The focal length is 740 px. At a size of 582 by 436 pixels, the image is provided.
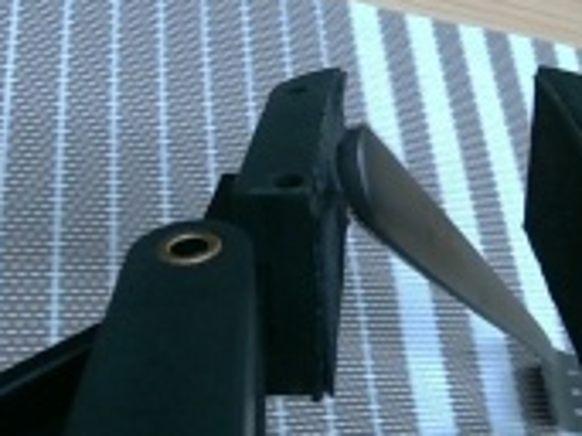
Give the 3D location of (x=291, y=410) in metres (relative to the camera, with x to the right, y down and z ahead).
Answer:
(0.001, 0.047, 0.186)

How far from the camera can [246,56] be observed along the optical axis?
0.740 ft

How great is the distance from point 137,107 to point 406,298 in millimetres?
91

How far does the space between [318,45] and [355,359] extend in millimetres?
101

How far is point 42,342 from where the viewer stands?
0.572ft

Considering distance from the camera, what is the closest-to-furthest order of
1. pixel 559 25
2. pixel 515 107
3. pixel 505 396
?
pixel 505 396
pixel 515 107
pixel 559 25

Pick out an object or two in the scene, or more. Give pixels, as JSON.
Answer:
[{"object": "fork", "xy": [457, 270]}]

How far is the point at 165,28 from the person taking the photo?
22.0cm

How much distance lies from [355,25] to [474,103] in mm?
50

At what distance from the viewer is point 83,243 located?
0.186 meters

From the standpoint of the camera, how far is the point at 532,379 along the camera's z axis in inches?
8.42

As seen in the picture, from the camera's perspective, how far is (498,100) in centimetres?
25.7

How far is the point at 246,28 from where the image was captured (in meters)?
0.229

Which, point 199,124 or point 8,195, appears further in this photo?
point 199,124

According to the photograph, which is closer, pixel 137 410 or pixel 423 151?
pixel 137 410

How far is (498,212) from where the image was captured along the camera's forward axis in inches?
9.24

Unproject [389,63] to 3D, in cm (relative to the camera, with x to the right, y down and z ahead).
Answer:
(3.4, -5.2, 24.5)

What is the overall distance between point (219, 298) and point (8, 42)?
0.157 m
